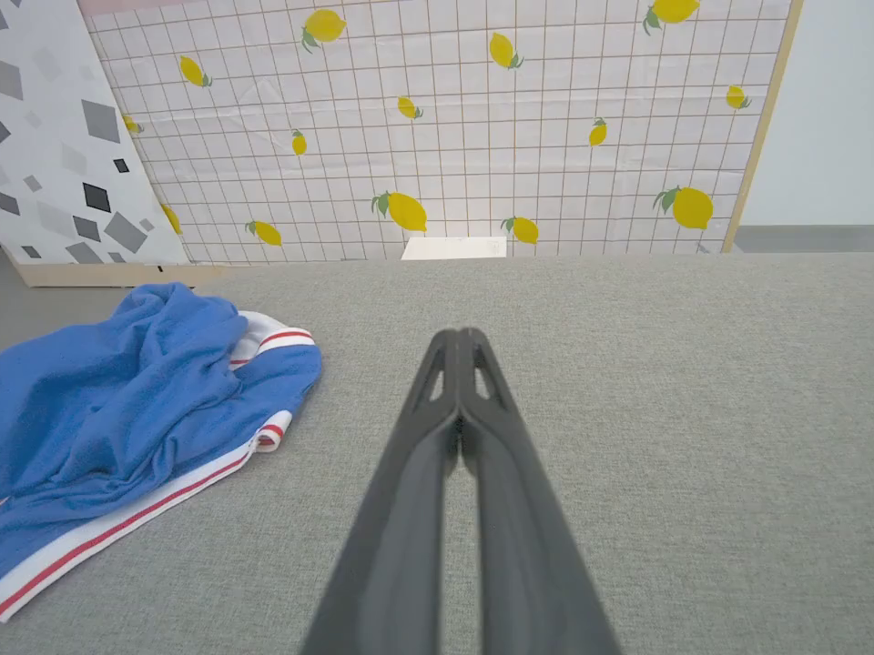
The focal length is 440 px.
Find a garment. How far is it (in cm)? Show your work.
Position in the image: (136, 403)
Edge pixels: (28, 342), (143, 523)
Apparent span = sqrt((143 - 28)^2 + (523 - 342)^2) = 214 px
Physical span: about 12.7 cm
Distance = focal length * physical span / apparent span = 440 * 12.7 / 214 = 26.1 cm
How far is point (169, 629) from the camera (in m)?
0.201
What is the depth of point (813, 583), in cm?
18.9
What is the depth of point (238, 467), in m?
0.261
